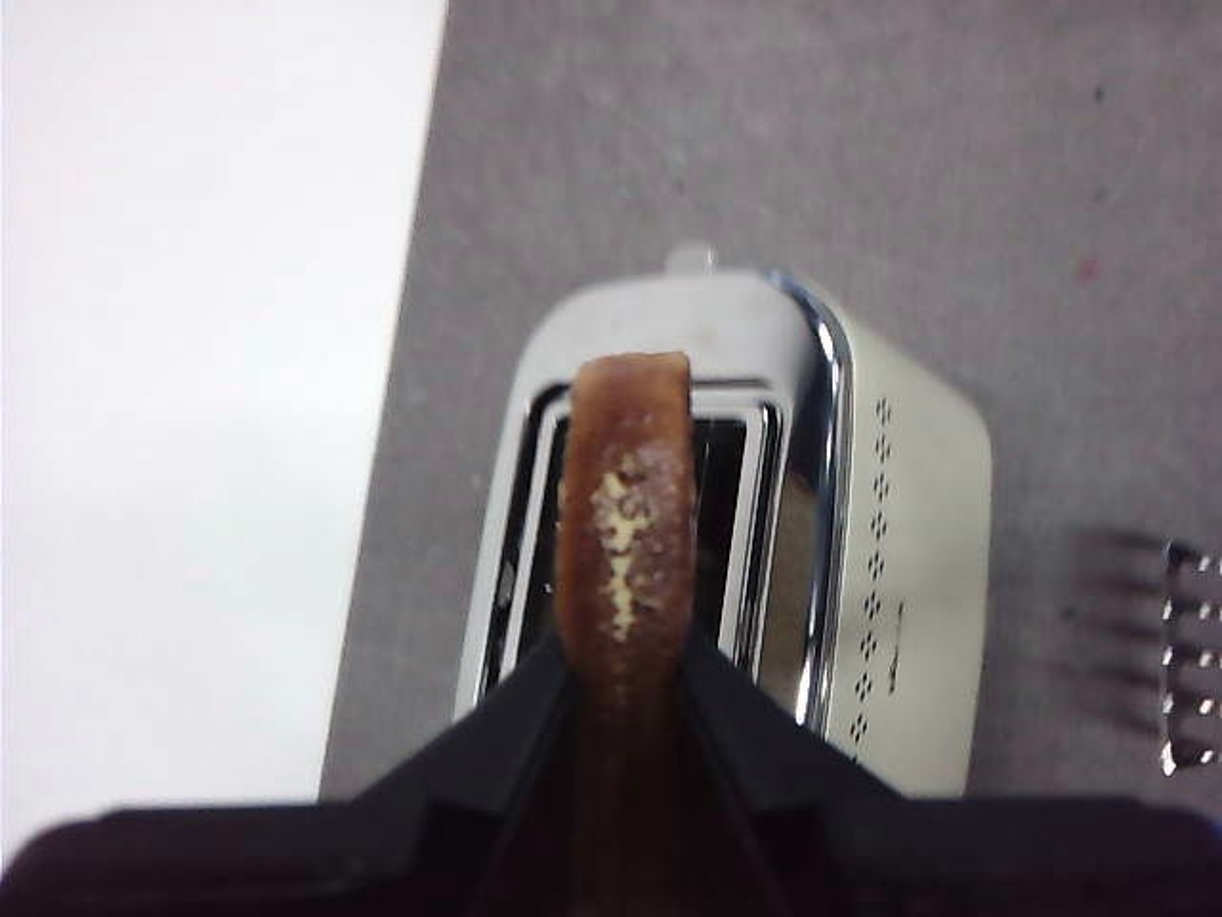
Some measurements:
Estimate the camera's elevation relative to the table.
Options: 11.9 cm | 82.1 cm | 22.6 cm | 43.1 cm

43.1 cm

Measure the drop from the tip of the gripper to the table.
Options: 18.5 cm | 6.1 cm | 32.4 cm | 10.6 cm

32.4 cm

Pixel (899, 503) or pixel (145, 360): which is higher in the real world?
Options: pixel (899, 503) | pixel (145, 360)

pixel (145, 360)

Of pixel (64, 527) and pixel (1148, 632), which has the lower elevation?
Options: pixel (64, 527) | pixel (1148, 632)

pixel (1148, 632)

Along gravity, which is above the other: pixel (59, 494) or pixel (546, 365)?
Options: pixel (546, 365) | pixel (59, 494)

pixel (59, 494)

